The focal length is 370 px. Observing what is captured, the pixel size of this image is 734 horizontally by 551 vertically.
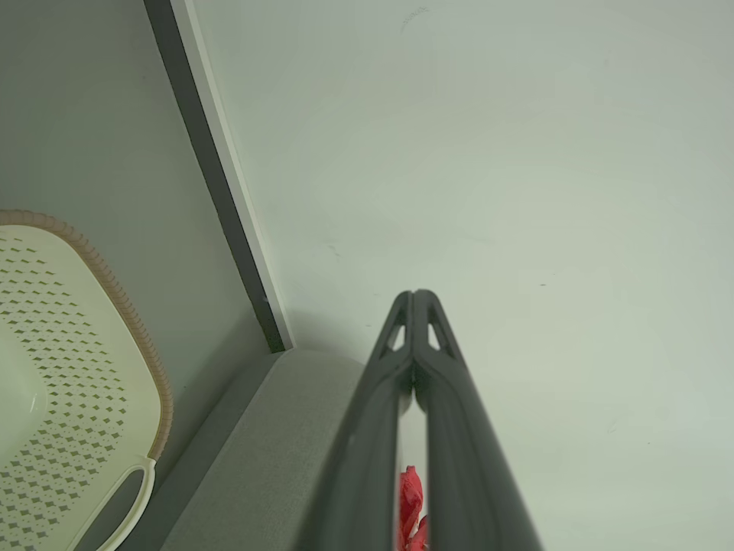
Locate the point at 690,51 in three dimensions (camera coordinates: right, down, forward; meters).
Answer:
(0.337, -0.236, 0.345)

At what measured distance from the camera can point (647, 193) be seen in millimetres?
425

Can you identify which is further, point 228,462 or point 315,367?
point 315,367

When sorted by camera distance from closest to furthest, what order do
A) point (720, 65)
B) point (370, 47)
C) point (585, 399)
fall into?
1. point (720, 65)
2. point (370, 47)
3. point (585, 399)

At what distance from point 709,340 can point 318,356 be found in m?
0.639

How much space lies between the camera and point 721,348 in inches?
19.36

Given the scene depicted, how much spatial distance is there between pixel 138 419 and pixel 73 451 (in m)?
0.064

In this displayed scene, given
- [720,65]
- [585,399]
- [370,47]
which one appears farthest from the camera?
[585,399]

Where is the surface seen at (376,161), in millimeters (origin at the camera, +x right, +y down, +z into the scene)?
(15, -165, 543)

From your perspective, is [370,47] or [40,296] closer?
[40,296]

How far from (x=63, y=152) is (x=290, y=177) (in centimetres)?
27.8

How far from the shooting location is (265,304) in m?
0.775

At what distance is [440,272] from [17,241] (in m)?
0.489

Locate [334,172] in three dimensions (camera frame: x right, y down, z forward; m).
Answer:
(-0.047, -0.156, 0.578)

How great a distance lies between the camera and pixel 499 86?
1.428 feet

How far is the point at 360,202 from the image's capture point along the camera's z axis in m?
0.588

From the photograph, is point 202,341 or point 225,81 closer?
point 225,81

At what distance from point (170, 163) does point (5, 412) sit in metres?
0.388

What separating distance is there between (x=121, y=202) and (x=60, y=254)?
0.224 meters

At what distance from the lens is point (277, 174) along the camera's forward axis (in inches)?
24.20

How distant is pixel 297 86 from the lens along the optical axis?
0.531m

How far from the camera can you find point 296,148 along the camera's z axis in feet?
1.907

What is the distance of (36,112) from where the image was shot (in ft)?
1.404
